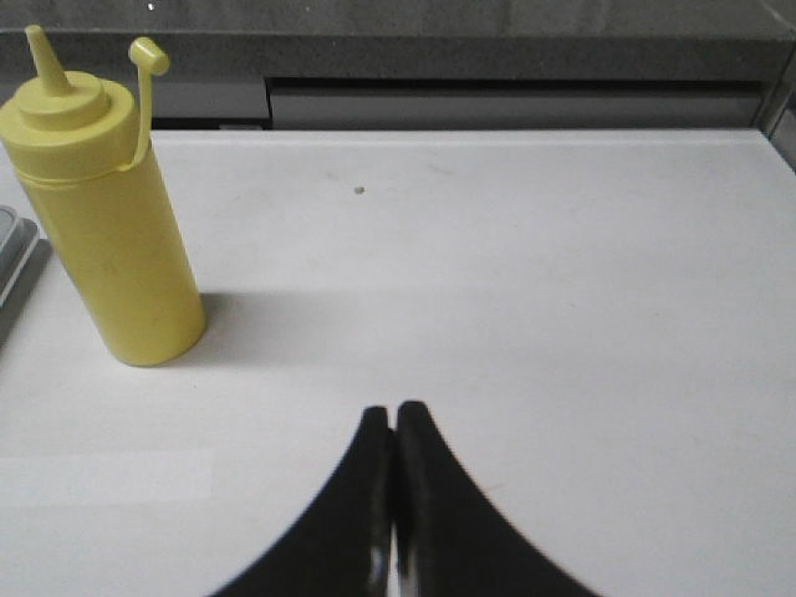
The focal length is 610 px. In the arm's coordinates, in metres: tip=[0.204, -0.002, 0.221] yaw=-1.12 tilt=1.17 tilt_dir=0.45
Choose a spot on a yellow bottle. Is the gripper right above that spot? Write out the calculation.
Yellow bottle: pixel (72, 127)
Where the gripper would land: below the image
Error right in the image ~ -0.144 m
Error up in the image ~ 0.182 m
Image right, in the arm's axes = (cos(yaw), sin(yaw)) = (cos(-1.12), sin(-1.12)) = (0.436, -0.900)
Image up, in the arm's axes = (-sin(yaw), cos(yaw)) = (0.900, 0.436)
Move = error right * image right + error up * image up = -0.144 * (0.436, -0.900) + 0.182 * (0.900, 0.436) = (0.101, 0.209) m
Goal = tip + move = (0.204, -0.002) + (0.101, 0.209) = (0.305, 0.207) m
Length of the move = sqrt(0.101**2 + 0.209**2) = 0.232 m
Lined up (within 0.02 m)? 0.232 >= 0.02, so no
